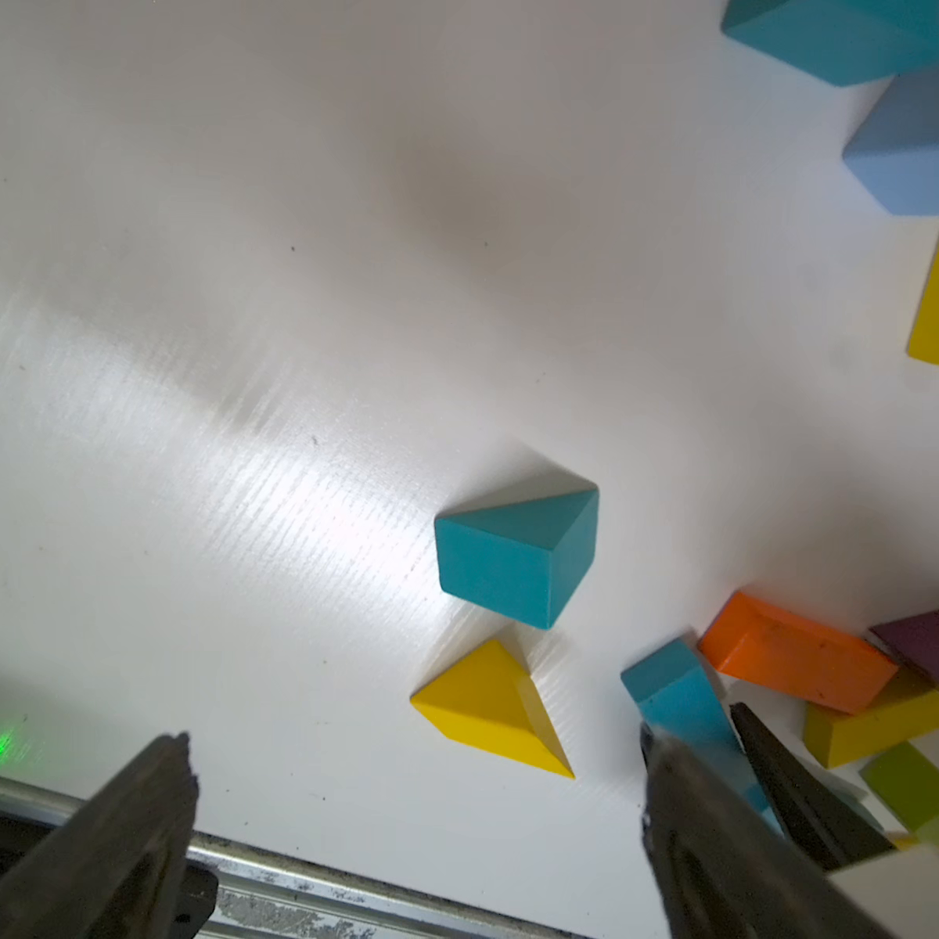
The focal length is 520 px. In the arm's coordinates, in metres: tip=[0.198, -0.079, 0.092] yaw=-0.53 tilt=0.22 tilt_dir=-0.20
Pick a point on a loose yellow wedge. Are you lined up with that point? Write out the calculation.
Loose yellow wedge: pixel (491, 714)
Spot straight below the gripper: (366, 528)
Gap right in the image ≈ 0.037 m
Gap up in the image ≈ -0.057 m
Image right, in the arm's axes = (cos(yaw), sin(yaw)) = (cos(-0.53), sin(-0.53)) = (0.863, -0.506)
Image up, in the arm's axes = (-sin(yaw), cos(yaw)) = (0.506, 0.863)
Move = gap right × image right + gap up × image up = 0.037 × (0.863, -0.506) + (-0.057) × (0.506, 0.863) = (0.003, -0.068) m
Target = tip + move = (0.198, -0.079) + (0.003, -0.068) = (0.201, -0.147) m
Distance to move = √(0.003² + (-0.068)²) = 0.068 m
Lined up (within 0.02 m)? 0.068 ≥ 0.02, so no
